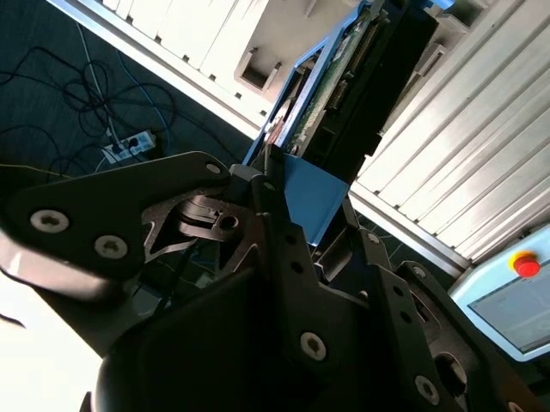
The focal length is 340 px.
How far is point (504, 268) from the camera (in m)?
0.497
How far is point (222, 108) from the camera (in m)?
0.456
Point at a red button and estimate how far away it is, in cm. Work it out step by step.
Location: (526, 265)
Endpoints: (520, 256), (532, 275)
Size in pixels = √((532 - 520)² + (275 - 256)²) = 22 px
True size ≈ 2.9 cm
Depth = focal length · true size / size in pixels = 340 · 2.9 / 22 = 44.8 cm
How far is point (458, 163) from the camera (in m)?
0.461
